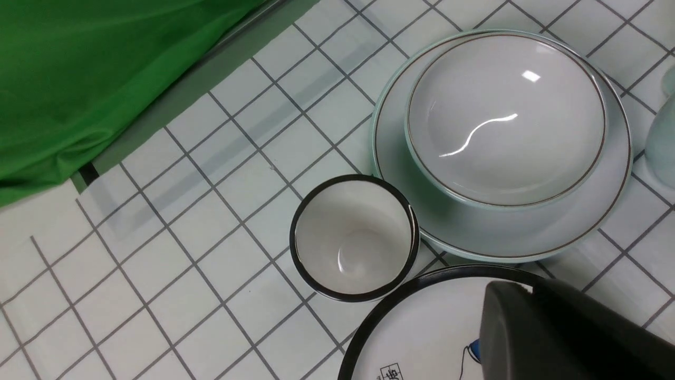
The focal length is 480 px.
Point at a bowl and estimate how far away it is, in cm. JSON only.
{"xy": [504, 119], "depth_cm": 35.7}
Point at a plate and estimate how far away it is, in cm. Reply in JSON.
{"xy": [514, 236], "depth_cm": 32.6}
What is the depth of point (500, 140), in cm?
35.4
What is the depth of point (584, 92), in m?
0.313
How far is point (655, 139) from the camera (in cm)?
32.9
